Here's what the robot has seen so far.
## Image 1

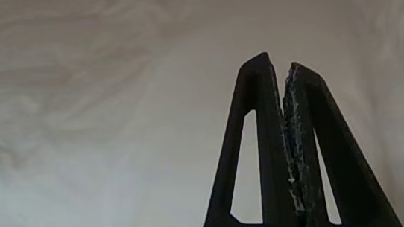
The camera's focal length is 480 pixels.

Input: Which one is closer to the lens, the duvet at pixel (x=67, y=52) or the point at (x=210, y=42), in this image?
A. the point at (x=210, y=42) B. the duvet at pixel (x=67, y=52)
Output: A.
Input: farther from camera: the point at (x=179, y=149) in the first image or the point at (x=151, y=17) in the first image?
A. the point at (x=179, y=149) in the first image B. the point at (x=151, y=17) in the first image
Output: B.
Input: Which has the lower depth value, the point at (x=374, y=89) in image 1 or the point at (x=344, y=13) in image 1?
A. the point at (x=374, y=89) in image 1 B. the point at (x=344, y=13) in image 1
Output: A.
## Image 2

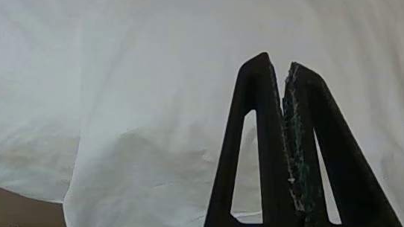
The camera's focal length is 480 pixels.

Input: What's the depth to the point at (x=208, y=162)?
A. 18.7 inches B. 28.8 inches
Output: A.
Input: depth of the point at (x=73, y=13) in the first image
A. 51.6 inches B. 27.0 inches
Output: A.
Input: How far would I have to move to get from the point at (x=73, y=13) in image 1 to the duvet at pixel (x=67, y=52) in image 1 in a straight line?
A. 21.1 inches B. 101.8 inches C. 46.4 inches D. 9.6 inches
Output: D.
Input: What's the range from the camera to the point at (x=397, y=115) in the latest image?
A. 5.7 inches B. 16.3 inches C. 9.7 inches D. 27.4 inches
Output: B.
